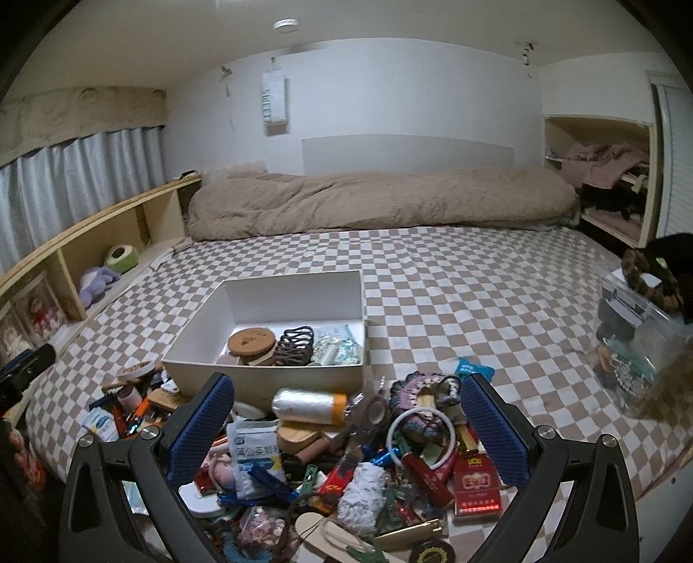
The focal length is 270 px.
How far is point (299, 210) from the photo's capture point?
1103mm

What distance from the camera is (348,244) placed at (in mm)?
943

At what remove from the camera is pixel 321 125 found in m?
1.182

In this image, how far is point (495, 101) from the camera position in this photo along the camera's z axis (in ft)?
3.480

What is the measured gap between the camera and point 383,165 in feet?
4.129

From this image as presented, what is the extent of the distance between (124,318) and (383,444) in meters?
0.795

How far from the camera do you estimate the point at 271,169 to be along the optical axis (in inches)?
50.68

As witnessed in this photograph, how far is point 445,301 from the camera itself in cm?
58.9

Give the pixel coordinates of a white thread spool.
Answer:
[309, 406]

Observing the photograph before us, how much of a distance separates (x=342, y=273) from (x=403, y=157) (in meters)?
1.023

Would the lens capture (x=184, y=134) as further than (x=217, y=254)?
Yes

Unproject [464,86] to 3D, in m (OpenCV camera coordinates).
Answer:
(0.664, -1.209, 1.068)

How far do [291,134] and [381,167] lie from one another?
511mm

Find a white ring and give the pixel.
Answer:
[420, 437]

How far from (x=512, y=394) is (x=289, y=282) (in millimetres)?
470

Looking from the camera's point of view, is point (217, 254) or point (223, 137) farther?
point (223, 137)

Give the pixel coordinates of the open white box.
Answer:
(269, 372)

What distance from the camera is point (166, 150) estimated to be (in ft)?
3.830

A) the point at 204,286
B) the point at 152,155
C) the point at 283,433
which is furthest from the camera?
the point at 152,155

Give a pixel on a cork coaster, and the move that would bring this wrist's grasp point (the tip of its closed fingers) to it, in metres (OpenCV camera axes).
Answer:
(252,340), offset (-0.173, 0.040, 0.325)

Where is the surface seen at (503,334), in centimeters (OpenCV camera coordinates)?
(31.1, 7.2, 47.0)

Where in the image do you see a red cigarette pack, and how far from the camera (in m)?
(476, 487), 0.216 m
